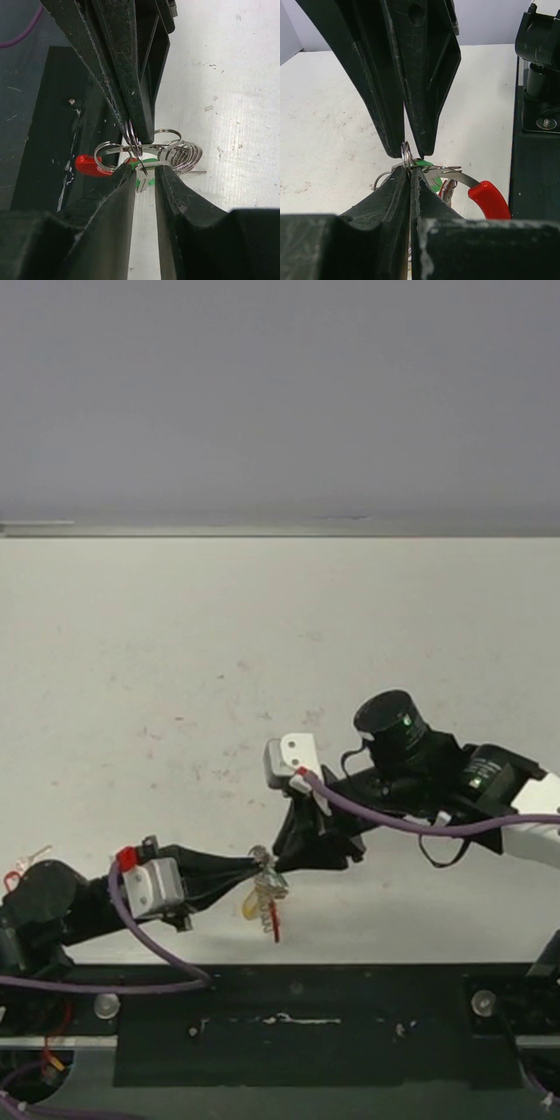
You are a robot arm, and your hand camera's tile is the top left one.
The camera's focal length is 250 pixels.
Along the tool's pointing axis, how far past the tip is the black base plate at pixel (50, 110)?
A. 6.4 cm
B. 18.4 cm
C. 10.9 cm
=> B.
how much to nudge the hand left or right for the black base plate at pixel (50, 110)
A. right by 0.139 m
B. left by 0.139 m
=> B.
